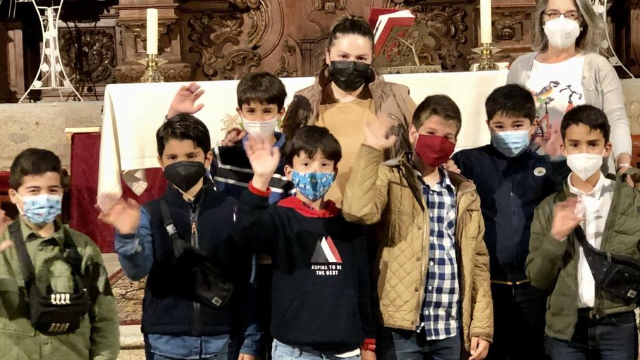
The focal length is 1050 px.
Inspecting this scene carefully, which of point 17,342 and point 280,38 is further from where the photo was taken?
point 280,38

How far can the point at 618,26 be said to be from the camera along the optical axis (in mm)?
8359

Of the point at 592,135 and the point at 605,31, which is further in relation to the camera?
the point at 605,31

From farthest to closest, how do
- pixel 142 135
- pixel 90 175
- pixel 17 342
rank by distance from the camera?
pixel 90 175
pixel 142 135
pixel 17 342

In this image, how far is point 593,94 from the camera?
3894 millimetres

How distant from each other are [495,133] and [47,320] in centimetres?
157

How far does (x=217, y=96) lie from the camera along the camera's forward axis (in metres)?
5.14

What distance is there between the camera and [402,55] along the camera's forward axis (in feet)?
22.4

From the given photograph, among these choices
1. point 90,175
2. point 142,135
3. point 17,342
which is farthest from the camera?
point 90,175

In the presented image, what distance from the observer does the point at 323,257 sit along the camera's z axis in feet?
10.6

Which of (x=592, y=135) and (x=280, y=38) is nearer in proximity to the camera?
(x=592, y=135)

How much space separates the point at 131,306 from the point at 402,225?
2.03 meters

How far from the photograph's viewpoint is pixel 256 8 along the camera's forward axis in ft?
25.4

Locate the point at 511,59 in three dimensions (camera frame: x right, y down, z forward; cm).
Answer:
(122, -77, 670)

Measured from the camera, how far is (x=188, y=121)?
131 inches

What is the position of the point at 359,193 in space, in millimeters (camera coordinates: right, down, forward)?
(120, 41, 3221)

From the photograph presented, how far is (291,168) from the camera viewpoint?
3.22 meters

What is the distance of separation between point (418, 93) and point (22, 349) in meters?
2.62

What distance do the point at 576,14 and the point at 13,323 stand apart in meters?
2.23

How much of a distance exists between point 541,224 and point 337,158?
71cm

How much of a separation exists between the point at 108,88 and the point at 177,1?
216 centimetres

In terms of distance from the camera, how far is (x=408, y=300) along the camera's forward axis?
3.33 m

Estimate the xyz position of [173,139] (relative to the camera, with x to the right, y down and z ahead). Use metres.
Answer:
(-0.45, -0.12, 3.29)
